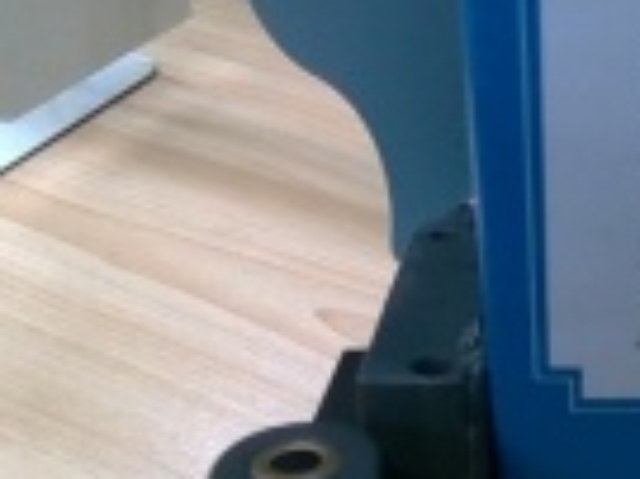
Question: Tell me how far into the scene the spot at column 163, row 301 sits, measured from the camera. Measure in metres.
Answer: Approximately 0.271 metres.

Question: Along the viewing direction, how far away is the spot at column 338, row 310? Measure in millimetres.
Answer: It's about 258 millimetres away.

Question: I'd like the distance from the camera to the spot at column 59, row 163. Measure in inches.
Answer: 12.9 inches from the camera.

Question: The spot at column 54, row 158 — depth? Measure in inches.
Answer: Roughly 13.0 inches from the viewpoint.

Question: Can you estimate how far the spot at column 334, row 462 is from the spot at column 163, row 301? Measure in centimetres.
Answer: About 20.3 centimetres apart.

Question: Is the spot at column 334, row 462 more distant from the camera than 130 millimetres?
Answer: no

